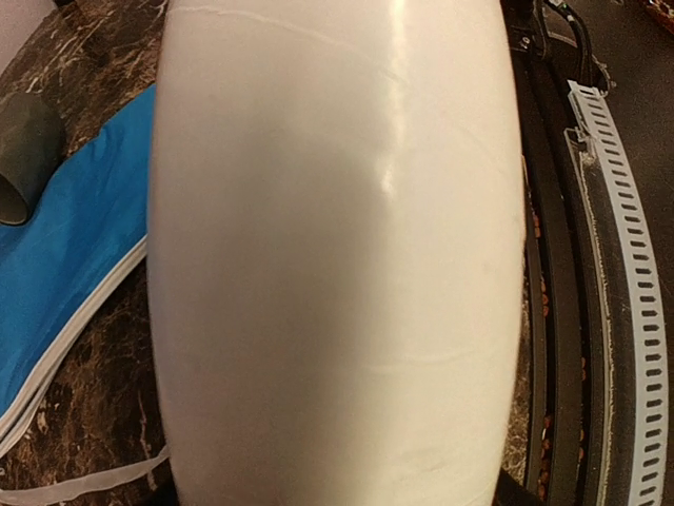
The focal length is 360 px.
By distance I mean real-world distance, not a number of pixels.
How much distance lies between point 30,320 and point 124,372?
0.272 ft

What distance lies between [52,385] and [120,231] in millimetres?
130

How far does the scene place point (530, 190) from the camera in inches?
9.20

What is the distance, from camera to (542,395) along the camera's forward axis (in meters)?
0.183

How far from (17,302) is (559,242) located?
1.273 feet

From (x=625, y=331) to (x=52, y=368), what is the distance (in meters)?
0.392

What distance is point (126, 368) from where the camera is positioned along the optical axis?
203mm

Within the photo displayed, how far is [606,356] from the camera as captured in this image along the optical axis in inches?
7.21

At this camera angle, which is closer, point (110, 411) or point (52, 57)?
point (110, 411)

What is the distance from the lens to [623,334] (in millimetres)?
186

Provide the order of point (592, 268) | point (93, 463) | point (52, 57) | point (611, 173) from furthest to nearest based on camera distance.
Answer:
point (52, 57)
point (611, 173)
point (592, 268)
point (93, 463)

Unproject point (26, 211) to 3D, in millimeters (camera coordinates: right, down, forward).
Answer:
(-245, -35, 221)

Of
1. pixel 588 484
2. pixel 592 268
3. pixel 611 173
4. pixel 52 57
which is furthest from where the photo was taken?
pixel 52 57

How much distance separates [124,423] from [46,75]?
45.0 centimetres

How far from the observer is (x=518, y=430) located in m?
0.176

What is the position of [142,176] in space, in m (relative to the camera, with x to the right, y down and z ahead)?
(-0.126, -0.053, 0.220)

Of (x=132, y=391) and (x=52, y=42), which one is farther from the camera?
(x=52, y=42)

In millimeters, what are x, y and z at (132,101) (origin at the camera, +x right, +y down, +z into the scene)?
(-165, -128, 255)

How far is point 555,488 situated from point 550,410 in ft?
0.171

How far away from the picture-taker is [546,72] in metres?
0.278

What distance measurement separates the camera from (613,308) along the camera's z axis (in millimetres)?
193

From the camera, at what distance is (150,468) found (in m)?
0.179

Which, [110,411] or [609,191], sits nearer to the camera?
[110,411]
